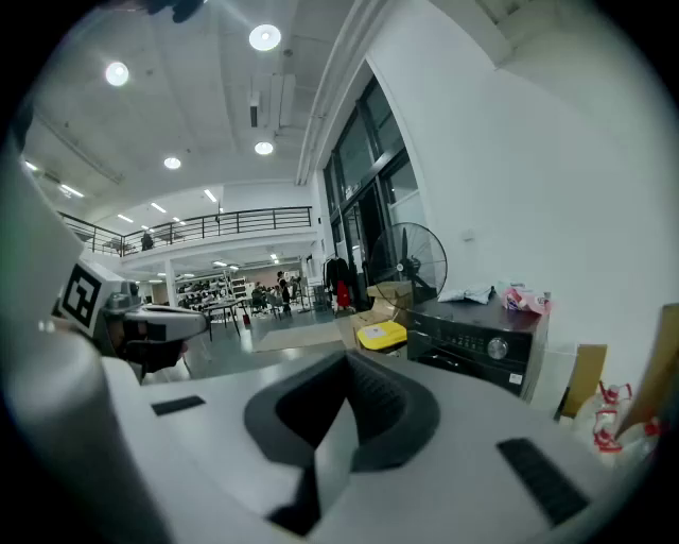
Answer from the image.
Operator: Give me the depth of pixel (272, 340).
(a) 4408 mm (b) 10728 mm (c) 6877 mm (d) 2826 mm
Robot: d
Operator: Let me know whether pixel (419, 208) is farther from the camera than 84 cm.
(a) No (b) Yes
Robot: b
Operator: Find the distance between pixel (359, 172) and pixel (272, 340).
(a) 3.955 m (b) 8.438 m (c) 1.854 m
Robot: a
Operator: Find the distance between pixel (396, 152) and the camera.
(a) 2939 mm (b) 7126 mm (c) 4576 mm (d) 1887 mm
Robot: d
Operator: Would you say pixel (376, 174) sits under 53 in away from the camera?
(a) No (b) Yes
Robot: a
